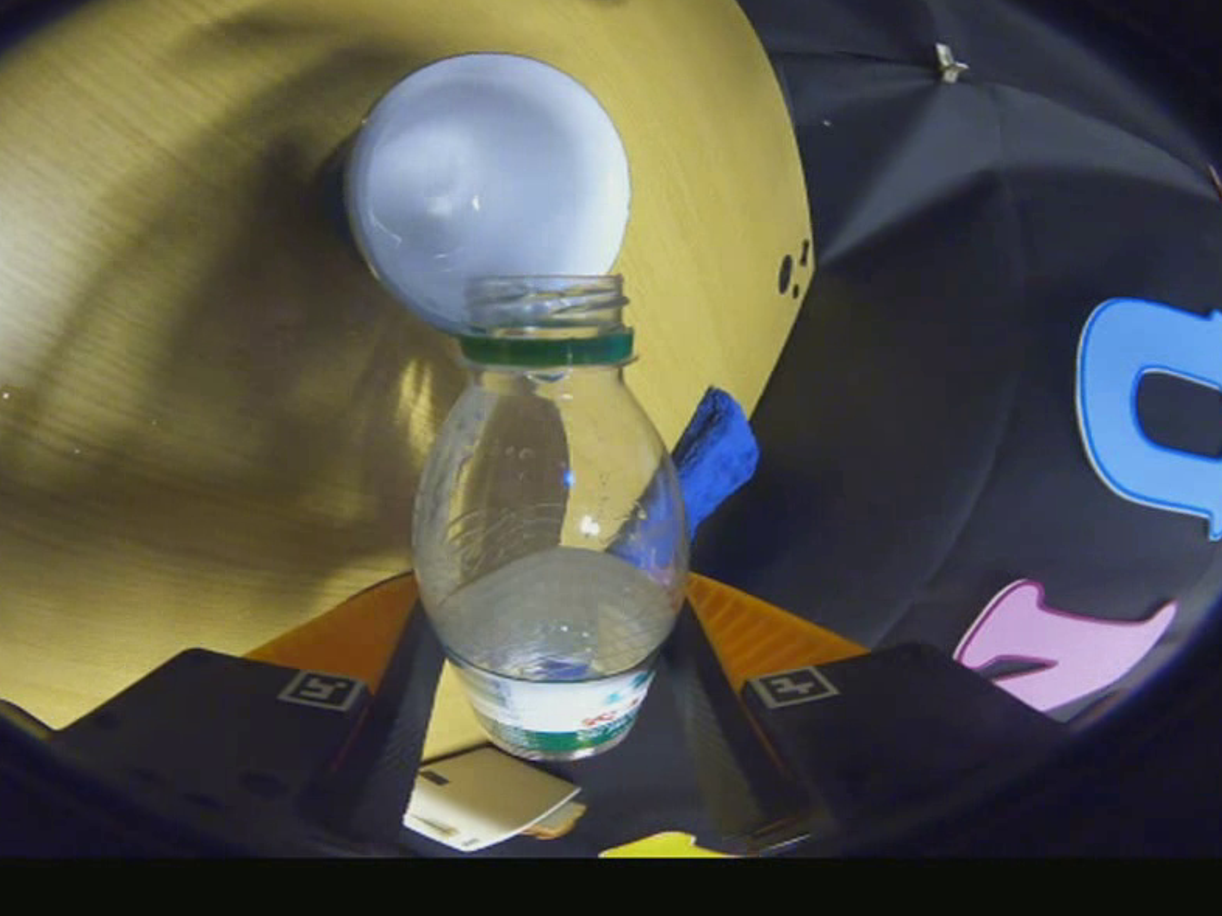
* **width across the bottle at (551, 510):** 2 inches
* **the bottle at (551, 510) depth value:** 4 inches
